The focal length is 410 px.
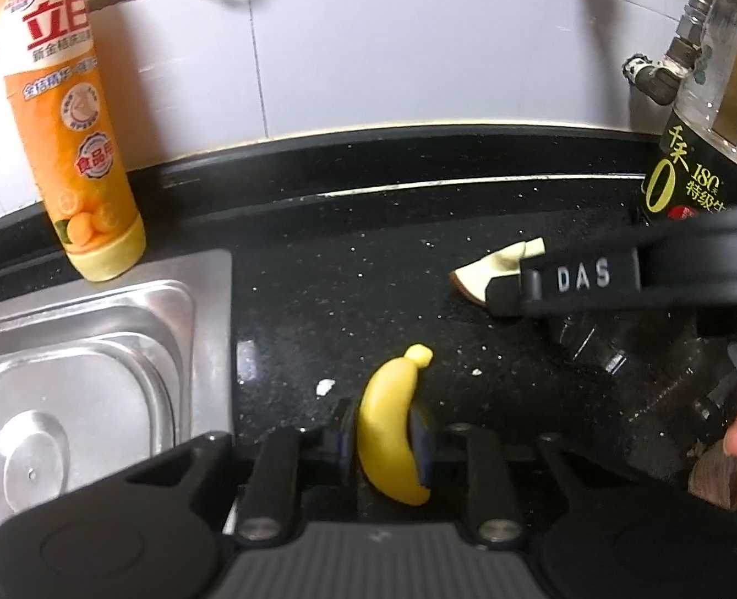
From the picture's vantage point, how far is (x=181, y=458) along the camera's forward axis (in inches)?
3.26

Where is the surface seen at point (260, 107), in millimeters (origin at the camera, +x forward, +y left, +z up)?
(230, 68, 121)

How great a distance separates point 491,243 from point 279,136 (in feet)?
0.499

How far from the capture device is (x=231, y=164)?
0.798 ft

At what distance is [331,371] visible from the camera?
18.8 cm

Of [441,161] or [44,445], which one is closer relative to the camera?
[44,445]

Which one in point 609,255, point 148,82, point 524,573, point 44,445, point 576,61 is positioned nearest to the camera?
point 524,573

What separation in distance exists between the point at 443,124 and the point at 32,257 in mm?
329

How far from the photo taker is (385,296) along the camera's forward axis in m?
0.217

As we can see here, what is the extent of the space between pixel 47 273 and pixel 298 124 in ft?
0.697

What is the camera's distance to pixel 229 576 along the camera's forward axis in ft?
0.148

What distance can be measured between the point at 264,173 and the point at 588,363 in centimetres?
22.5

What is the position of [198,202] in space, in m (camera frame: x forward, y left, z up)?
(0.256, 0.116, 0.066)

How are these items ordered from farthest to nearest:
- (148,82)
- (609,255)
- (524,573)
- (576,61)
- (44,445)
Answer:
1. (576,61)
2. (148,82)
3. (44,445)
4. (609,255)
5. (524,573)

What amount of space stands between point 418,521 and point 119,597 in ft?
0.428

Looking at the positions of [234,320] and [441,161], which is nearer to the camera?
[234,320]

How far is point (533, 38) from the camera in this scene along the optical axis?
21.8 centimetres

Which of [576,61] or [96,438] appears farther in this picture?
[576,61]

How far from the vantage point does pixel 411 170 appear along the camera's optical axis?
0.898 ft

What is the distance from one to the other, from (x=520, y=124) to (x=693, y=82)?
0.138 metres

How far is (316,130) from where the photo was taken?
25.1 cm

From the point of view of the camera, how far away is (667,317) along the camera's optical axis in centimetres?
20.5

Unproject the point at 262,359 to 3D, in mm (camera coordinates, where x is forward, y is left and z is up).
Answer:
(192, 52, -29)
